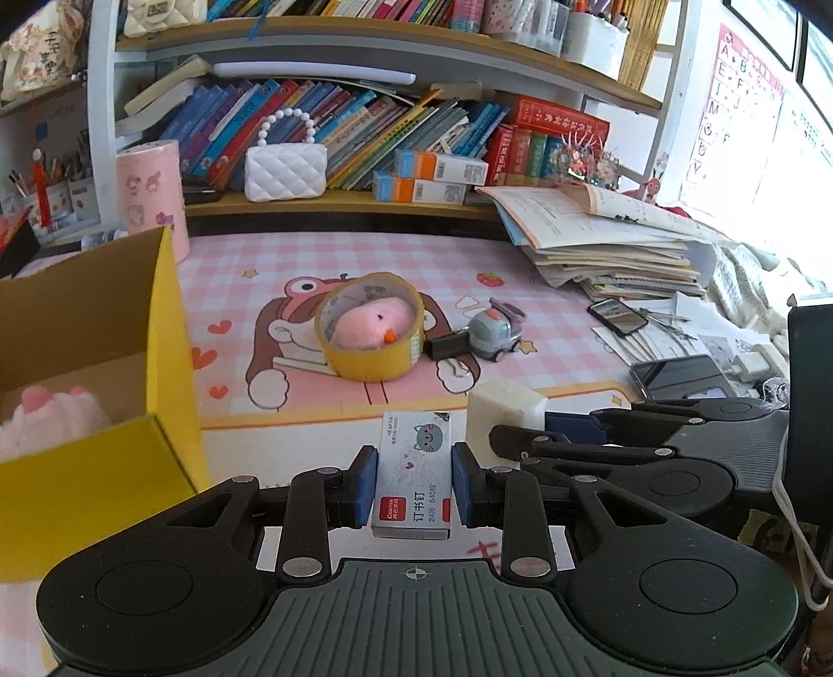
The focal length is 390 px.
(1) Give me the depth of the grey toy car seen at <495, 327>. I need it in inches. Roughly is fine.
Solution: about 14 in
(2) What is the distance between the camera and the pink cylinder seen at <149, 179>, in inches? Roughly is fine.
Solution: about 13 in
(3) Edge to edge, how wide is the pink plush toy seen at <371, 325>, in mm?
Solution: about 36 mm
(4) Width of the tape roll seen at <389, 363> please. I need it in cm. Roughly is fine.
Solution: about 9 cm
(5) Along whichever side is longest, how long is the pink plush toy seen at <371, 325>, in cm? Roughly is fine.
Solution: about 7 cm
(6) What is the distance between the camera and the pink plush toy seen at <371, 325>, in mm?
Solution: about 292 mm
